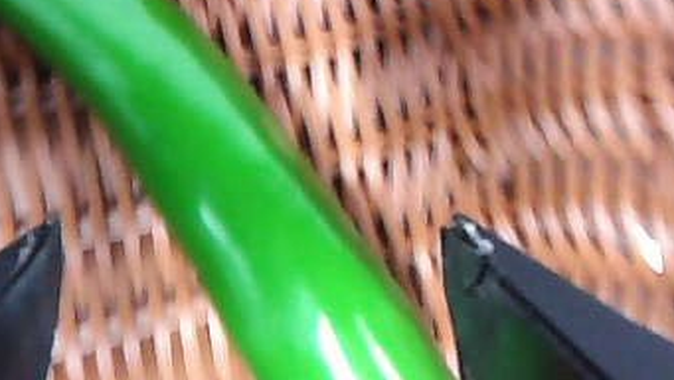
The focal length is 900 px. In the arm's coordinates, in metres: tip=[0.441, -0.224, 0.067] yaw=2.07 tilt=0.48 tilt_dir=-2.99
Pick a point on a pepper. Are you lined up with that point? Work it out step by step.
Pepper: pixel (184, 165)
Going straight down, the gripper lands at: (247, 242)
Offset right in the image ≈ -0.009 m
Offset up in the image ≈ 0.012 m
Image right, in the arm's axes = (cos(yaw), sin(yaw)) = (cos(2.07), sin(2.07)) = (-0.479, 0.878)
Image up, in the arm's axes = (-sin(yaw), cos(yaw)) = (-0.878, -0.479)
Move = offset right × image right + offset up × image up = -0.009 × (-0.479, 0.878) + 0.012 × (-0.878, -0.479) = (-0.006, -0.014) m
Goal = tip + move = (0.441, -0.224) + (-0.006, -0.014) = (0.435, -0.238) m
Distance to move = √((-0.006)² + (-0.014)²) = 0.015 m
Lined up (within 0.02 m)? 0.015 < 0.02, so yes
